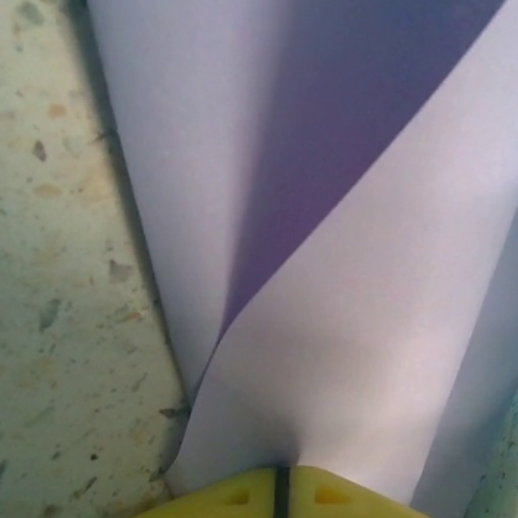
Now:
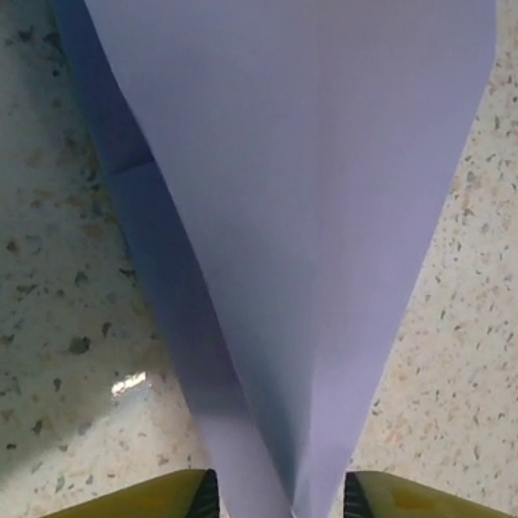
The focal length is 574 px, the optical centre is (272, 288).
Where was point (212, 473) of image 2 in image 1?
on the gripper
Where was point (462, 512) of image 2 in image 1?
on the gripper
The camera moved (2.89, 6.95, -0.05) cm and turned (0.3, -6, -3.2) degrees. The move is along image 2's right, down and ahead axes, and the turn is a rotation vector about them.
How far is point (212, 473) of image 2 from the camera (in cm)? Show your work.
Same point in image 1: it moves with the camera, so can't triangulate
Depth by eye ≈ 8.9 cm
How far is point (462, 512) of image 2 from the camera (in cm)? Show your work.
Same point in image 1: it moves with the camera, so can't triangulate
Depth by eye ≈ 7.3 cm
